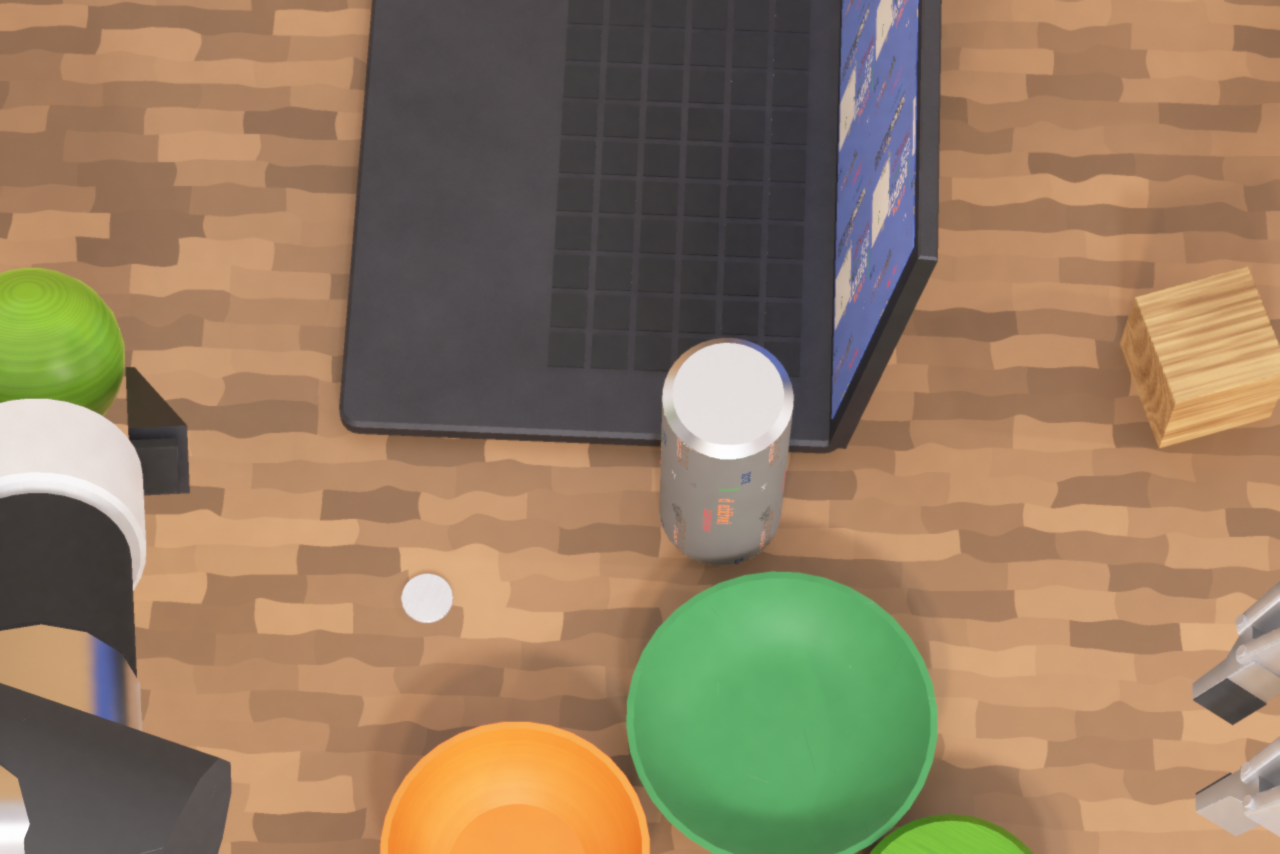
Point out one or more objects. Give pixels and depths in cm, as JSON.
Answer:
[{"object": "can", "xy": [724, 450], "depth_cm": 147.3}, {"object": "coin", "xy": [427, 598], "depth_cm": 158.6}]

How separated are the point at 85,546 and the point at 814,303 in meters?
0.41

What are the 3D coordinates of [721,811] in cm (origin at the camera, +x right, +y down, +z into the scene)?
(3.4, 16.2, 154.5)

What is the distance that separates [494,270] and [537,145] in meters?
0.07

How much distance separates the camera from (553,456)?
1.61 metres

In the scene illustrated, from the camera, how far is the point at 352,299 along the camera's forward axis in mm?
1629

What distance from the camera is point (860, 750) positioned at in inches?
61.39

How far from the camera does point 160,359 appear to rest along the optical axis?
5.349ft

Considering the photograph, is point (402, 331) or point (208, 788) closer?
point (208, 788)

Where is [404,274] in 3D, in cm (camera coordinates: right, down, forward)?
(-10.5, -6.8, 163.4)

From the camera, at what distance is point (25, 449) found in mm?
1365

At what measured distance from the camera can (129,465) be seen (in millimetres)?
1395

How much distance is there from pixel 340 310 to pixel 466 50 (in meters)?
0.14

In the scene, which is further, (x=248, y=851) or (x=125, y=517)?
(x=248, y=851)

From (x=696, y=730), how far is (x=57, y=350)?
325mm

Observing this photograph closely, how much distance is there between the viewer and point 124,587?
134.9cm

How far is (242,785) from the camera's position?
1556 mm

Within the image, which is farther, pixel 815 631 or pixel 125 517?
pixel 815 631
